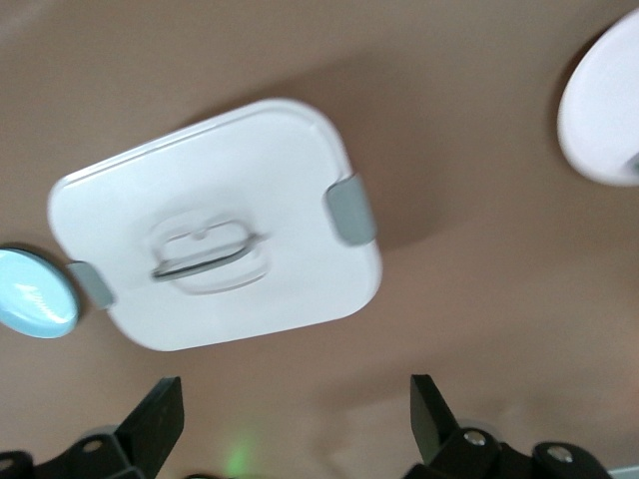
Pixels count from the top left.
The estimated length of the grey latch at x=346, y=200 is 6.5cm.
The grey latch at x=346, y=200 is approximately 3.6cm in width.
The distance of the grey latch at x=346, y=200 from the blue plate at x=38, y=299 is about 64.3cm.
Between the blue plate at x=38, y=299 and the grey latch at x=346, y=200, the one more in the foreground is the grey latch.
